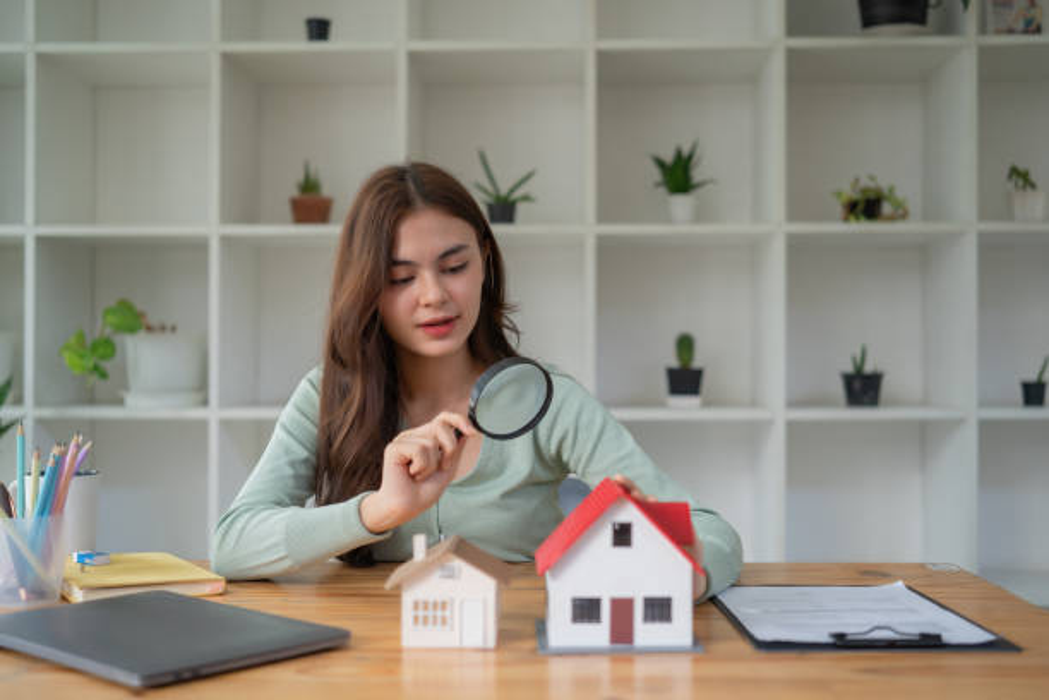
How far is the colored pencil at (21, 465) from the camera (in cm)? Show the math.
Edge pixels: (21, 423), (21, 518)
Real size parallel to the image plane ≈ 11.7 cm
Apparent size = 518 − 423 = 95 px
Focal length ≈ 930 px
Distance = focal length × real size ÷ apparent size = 930 × 11.7 ÷ 95 = 114.5 cm
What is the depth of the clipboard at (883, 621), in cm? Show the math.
Edge pixels: (713, 599), (1017, 648)
Real size parallel to the image plane ≈ 30.5 cm
Apparent size = √((1017 − 713)² + (648 − 599)²) = 308 px
Distance = focal length × real size ÷ apparent size = 930 × 30.5 ÷ 308 = 92.1 cm
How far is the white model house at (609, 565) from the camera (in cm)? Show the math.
Edge pixels: (609, 479), (609, 651)
Real size parallel to the image plane ≈ 16.7 cm
Apparent size = 651 − 479 = 172 px
Distance = focal length × real size ÷ apparent size = 930 × 16.7 ÷ 172 = 90.3 cm
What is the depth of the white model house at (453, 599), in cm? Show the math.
Edge pixels: (385, 582), (505, 582)
Real size parallel to the image plane ≈ 11.8 cm
Apparent size = 505 − 385 = 120 px
Distance = focal length × real size ÷ apparent size = 930 × 11.8 ÷ 120 = 91.5 cm
